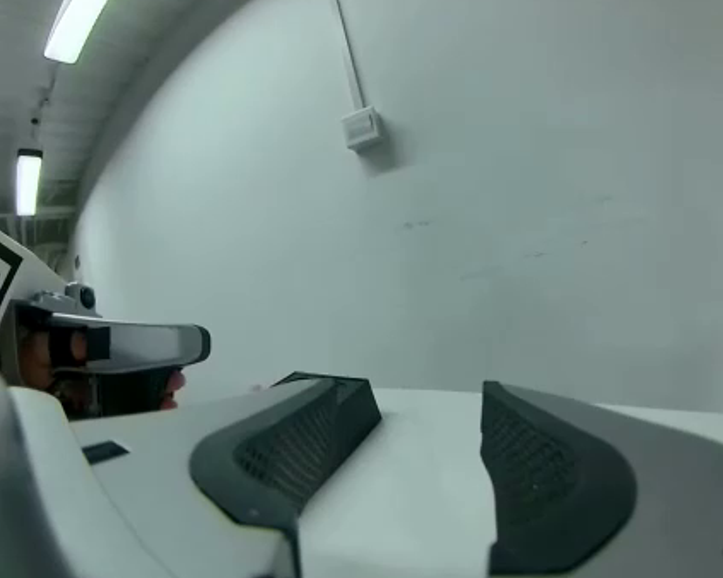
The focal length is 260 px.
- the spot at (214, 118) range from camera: 83.9cm
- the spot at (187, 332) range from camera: 16.7cm
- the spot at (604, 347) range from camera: 45.2cm
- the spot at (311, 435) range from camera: 8.6cm
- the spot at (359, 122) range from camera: 55.6cm
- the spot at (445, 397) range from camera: 42.9cm
